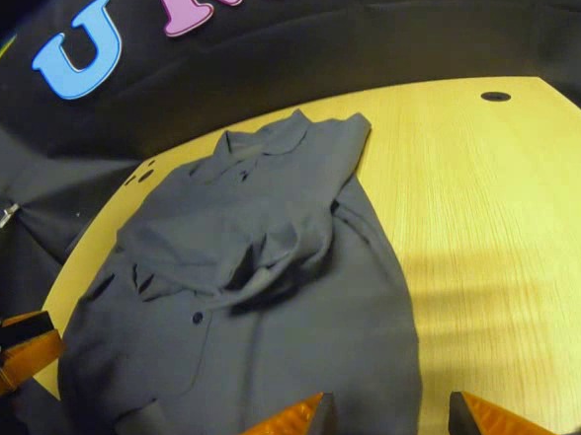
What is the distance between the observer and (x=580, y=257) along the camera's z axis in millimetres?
174

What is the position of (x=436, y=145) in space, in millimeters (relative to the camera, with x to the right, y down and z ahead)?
(186, -116, 382)

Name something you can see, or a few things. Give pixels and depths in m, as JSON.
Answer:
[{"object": "table", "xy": [567, 276], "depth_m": 0.170}, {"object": "shirt", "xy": [261, 296], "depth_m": 0.257}]

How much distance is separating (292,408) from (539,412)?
0.153 meters

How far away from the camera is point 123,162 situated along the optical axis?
950mm

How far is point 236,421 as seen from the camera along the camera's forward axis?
7.75 inches

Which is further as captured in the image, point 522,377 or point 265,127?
point 265,127

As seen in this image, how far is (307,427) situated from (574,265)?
9.40 inches

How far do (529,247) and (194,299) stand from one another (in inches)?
13.21

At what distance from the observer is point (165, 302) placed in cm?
35.0

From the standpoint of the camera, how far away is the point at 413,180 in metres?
0.339

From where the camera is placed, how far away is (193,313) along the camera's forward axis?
0.311 m

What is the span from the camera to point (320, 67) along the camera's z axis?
60.6 cm

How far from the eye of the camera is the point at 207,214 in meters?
0.364

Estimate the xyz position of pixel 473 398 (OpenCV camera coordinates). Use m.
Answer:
(0.075, 0.089, 0.098)

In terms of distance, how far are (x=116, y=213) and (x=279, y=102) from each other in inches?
19.74

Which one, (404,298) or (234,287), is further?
(234,287)

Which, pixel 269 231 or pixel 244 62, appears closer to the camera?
pixel 269 231
